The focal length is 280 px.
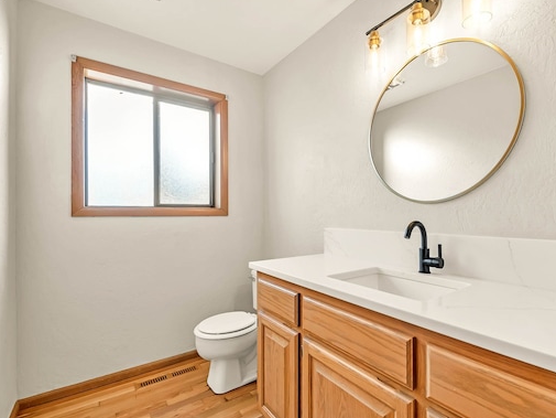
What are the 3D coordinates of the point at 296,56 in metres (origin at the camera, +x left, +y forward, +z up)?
(-0.16, 2.25, 1.18)

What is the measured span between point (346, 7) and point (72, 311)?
104 inches

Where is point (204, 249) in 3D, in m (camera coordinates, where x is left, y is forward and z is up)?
(0.60, 2.41, -0.35)

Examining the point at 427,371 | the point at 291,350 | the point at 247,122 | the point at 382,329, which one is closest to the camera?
the point at 427,371

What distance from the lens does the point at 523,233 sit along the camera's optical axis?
978 mm

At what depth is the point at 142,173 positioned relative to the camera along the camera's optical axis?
235 cm

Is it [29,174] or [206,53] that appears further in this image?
[206,53]

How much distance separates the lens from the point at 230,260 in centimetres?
252

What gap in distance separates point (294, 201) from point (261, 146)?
737mm

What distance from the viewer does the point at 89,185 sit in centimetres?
217

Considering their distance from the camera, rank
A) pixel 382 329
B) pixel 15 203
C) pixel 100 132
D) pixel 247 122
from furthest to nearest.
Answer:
pixel 247 122 > pixel 100 132 > pixel 15 203 > pixel 382 329

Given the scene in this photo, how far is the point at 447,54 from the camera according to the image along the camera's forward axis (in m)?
1.24

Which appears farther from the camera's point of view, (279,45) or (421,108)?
(279,45)

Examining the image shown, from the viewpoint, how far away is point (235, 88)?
2.58 m

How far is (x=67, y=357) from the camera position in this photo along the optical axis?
1.95m

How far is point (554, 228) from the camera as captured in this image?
90 cm

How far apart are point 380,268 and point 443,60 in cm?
102

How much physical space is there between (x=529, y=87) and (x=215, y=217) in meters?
2.15

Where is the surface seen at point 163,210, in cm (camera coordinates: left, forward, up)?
(86, 227, -2)

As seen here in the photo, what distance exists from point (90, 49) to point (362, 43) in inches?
70.7

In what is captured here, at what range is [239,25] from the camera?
203cm

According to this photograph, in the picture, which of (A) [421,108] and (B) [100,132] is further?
(B) [100,132]

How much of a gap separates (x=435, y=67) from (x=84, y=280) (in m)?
2.44
